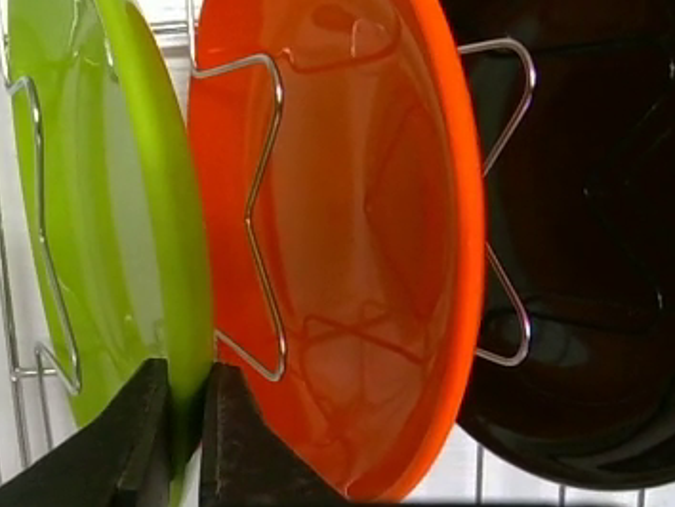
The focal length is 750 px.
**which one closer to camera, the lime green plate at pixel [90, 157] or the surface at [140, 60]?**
The surface at [140, 60].

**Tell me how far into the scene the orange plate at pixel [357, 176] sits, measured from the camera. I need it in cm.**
16.7 cm.

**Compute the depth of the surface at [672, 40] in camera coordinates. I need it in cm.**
17.5 cm.

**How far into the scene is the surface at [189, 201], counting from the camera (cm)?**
12.7 cm.

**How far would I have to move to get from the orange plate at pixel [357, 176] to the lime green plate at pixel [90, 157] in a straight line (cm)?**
6.1 cm.

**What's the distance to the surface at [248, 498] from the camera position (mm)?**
79 mm.

